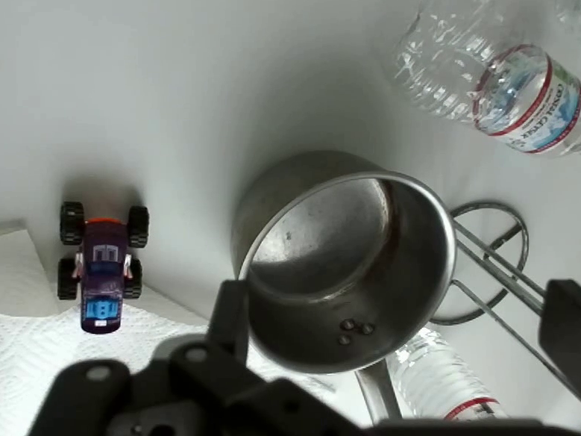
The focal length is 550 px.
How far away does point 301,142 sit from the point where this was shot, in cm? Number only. 39.0
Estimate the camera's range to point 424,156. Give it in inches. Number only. 16.8
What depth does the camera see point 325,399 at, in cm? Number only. 50.7
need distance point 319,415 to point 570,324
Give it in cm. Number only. 8.6
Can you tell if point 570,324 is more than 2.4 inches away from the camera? yes
